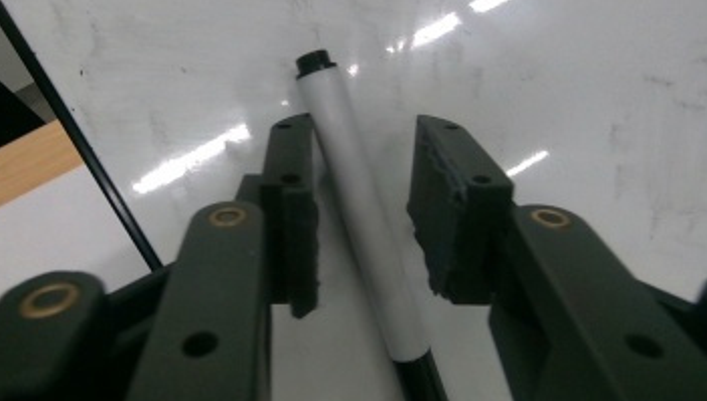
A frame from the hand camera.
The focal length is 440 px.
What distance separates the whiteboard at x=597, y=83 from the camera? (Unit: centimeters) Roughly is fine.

Close to 12 centimeters.

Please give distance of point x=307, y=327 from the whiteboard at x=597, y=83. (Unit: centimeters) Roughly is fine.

Approximately 10 centimeters.

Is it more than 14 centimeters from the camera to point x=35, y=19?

no

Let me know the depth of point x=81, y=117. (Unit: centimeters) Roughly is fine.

It's about 10 centimeters away.

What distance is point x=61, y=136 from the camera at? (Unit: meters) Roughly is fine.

Estimated at 0.31 meters.

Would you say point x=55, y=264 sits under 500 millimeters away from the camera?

yes

